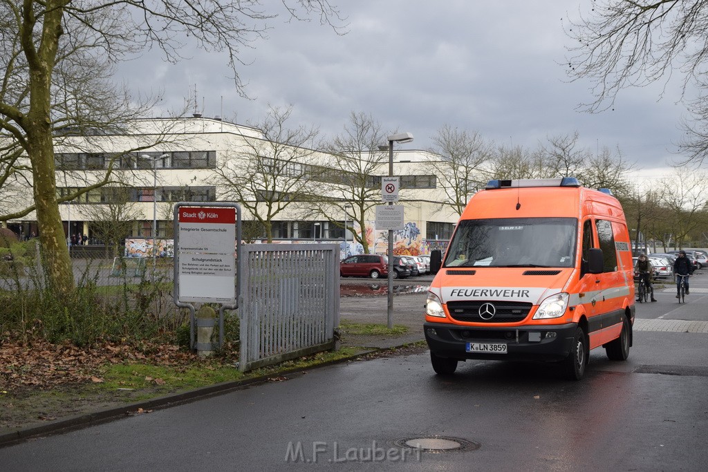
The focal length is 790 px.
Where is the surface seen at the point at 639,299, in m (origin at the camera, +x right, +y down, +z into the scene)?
(11.22, 2.50, 31.19)

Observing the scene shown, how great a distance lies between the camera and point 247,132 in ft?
233

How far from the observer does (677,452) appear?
6594 mm

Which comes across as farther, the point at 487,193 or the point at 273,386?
the point at 487,193

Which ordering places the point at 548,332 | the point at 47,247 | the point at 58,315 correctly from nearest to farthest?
the point at 548,332
the point at 58,315
the point at 47,247

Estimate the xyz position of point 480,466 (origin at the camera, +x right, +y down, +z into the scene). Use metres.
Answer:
(0.97, 1.78, 6.12)

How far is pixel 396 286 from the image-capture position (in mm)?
41562

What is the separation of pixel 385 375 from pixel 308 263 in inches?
84.7

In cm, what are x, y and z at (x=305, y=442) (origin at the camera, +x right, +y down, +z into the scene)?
(-42, 180, 693)

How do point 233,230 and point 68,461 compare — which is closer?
point 68,461

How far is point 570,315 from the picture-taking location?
32.8 ft

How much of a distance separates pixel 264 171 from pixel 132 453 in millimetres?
42975

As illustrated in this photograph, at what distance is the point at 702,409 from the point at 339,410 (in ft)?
12.8

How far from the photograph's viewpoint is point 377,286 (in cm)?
4125

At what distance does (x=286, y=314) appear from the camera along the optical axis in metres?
11.6

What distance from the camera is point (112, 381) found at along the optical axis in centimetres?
948

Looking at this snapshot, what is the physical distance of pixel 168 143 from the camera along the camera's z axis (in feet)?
71.3

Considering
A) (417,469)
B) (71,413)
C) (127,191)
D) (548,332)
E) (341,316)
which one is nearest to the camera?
(417,469)

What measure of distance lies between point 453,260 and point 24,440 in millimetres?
6327

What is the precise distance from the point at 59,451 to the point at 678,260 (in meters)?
27.8

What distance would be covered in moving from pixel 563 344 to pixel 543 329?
335 mm

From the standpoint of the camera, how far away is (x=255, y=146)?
56000mm

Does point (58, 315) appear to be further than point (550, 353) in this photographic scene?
Yes
